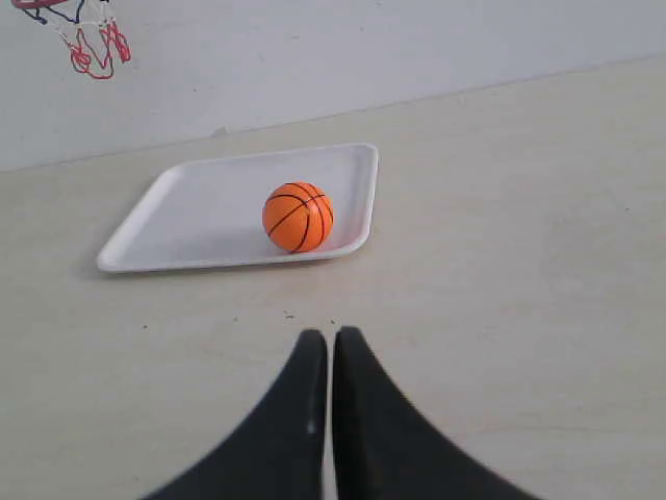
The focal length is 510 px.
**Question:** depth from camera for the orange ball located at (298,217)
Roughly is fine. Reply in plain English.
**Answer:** Roughly 413 millimeters.

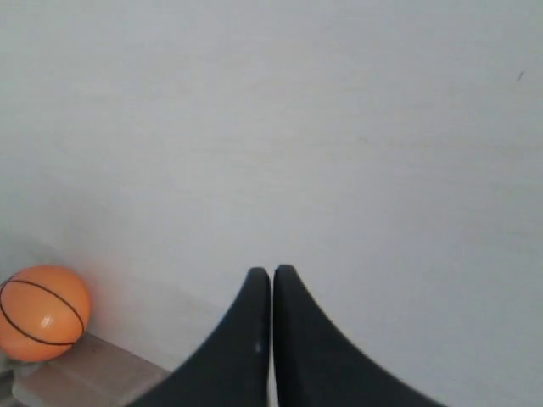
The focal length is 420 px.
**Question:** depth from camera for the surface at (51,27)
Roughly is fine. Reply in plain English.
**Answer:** Roughly 321 millimeters.

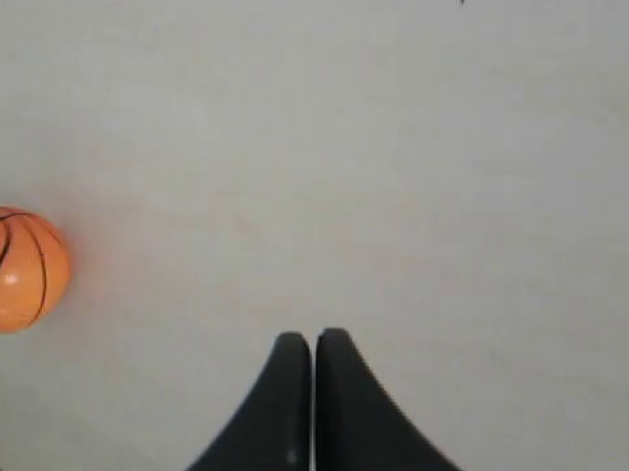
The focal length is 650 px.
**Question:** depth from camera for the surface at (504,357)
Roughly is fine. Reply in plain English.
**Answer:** Roughly 231 millimeters.

